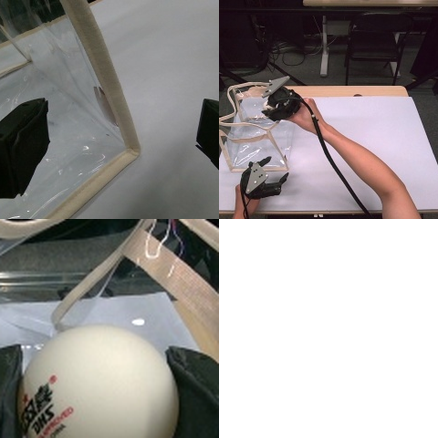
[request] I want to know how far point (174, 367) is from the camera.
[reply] 4 in
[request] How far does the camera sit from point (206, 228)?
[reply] 11 in
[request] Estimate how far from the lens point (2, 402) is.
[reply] 3 in
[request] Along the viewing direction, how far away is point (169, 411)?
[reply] 3 in
